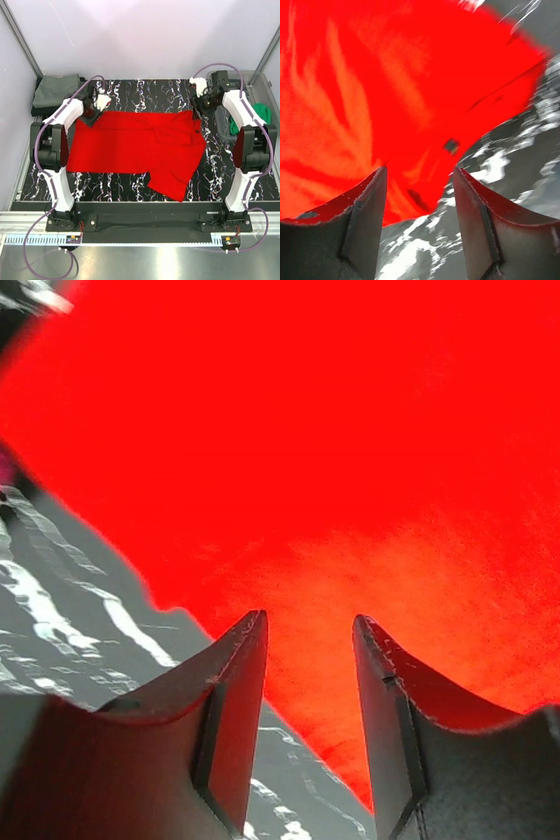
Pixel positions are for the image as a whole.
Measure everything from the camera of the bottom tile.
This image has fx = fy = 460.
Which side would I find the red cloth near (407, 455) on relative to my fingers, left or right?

right

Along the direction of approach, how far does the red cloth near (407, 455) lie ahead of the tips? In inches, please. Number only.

2.1

